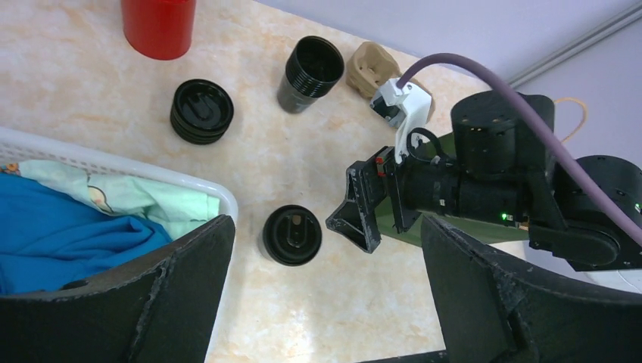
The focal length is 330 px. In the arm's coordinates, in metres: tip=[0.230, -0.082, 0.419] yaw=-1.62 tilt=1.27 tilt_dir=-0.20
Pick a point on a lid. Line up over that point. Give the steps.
Lid: at (293, 227)
Where the gripper would land: (209, 280)
Error right in the picture: about 0.093 m
Error up in the picture: about 0.071 m
Picture right, in the arm's axes = (cos(yaw), sin(yaw)) = (cos(-1.62), sin(-1.62)) = (-0.049, -0.999)
Picture up, in the arm's axes = (-sin(yaw), cos(yaw)) = (0.999, -0.049)
Move = error right * picture right + error up * picture up = 0.093 * (-0.049, -0.999) + 0.071 * (0.999, -0.049) = (0.066, -0.096) m
Goal = tip + move = (0.230, -0.082) + (0.066, -0.096) = (0.296, -0.178) m
Length of the move = sqrt(0.066^2 + (-0.096)^2) = 0.116 m
Already lined up (within 0.02 m)? 0.116 >= 0.02, so no
